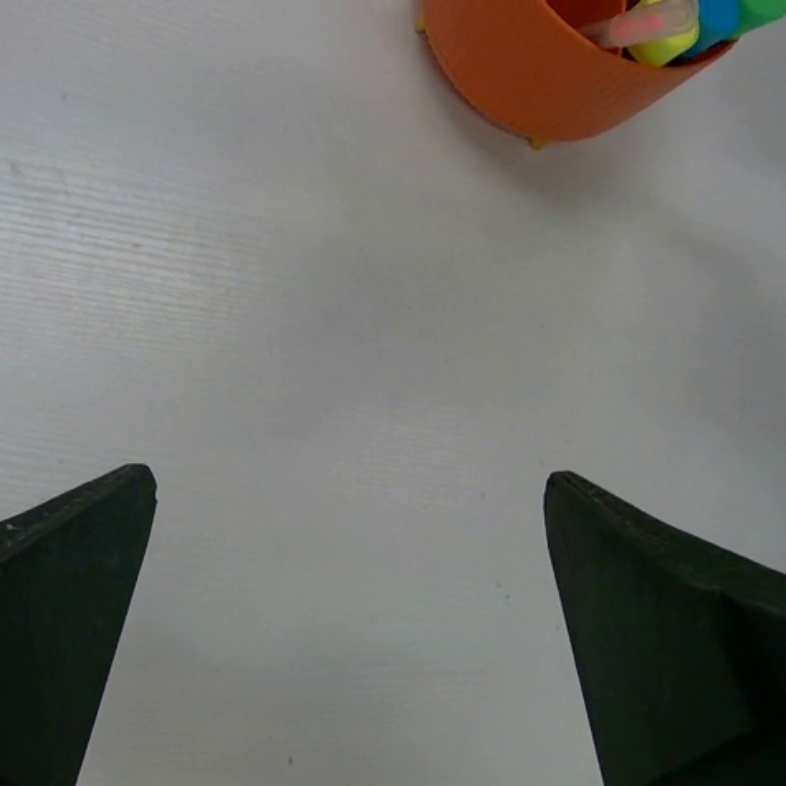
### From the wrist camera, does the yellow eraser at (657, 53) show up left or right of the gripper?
right

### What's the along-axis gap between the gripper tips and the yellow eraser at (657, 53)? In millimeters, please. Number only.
200

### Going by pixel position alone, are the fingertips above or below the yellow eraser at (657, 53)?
below

